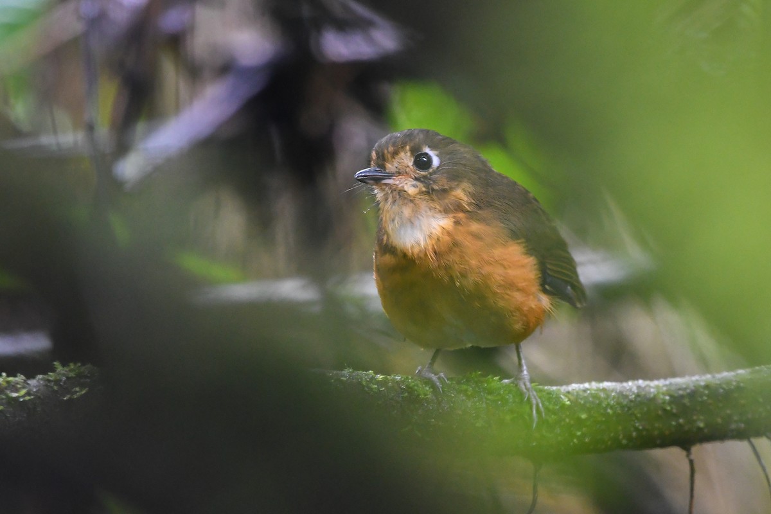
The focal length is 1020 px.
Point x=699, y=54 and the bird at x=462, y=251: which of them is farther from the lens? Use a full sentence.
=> Out of point x=699, y=54 and the bird at x=462, y=251, the one further from the camera is the bird at x=462, y=251.
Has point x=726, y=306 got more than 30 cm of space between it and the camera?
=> Nope.
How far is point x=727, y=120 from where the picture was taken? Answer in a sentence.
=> The distance from the camera to point x=727, y=120 comes out to 15.6 cm.
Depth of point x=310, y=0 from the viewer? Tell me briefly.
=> The range from the camera to point x=310, y=0 is 43.4 cm.
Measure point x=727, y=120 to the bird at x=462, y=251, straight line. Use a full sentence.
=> The Euclidean distance from point x=727, y=120 to the bird at x=462, y=251 measures 15.5 cm.
